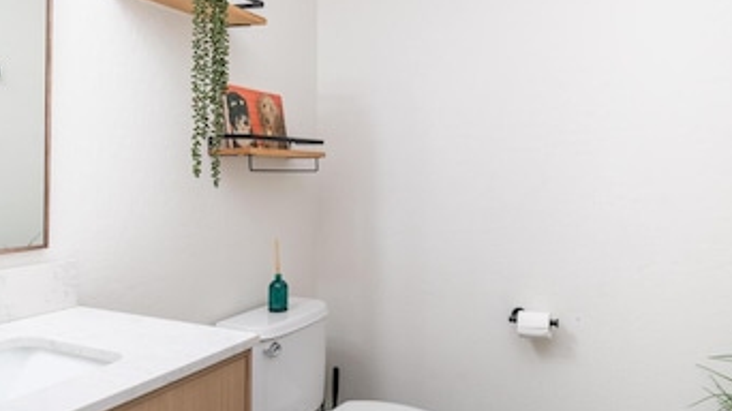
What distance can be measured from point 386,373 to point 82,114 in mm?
1438

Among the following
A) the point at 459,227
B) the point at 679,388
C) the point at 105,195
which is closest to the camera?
the point at 105,195

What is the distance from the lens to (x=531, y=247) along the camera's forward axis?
197 cm

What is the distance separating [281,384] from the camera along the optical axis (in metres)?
1.75

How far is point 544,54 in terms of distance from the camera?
75.5 inches

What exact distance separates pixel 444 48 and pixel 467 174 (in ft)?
1.58

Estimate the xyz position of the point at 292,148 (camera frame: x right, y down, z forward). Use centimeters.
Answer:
(-25, -21, 203)

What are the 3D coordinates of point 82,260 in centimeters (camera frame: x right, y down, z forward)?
(-67, 12, 141)

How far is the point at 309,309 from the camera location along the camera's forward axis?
1.94 metres

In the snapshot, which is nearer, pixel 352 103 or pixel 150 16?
pixel 150 16

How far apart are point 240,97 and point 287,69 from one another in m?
0.37

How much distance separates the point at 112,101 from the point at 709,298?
71.0 inches

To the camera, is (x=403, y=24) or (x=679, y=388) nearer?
(x=679, y=388)

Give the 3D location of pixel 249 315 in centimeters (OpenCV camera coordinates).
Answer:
(-36, 34, 186)

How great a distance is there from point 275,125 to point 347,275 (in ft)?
2.31

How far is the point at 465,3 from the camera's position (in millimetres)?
2035

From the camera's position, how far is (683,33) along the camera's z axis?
5.61ft

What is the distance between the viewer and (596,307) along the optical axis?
188 cm

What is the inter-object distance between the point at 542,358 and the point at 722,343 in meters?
0.56

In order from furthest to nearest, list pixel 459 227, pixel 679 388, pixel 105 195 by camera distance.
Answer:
pixel 459 227, pixel 679 388, pixel 105 195

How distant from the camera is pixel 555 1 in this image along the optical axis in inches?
74.5

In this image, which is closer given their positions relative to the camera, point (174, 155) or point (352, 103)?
point (174, 155)

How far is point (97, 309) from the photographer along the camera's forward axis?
1.41 metres
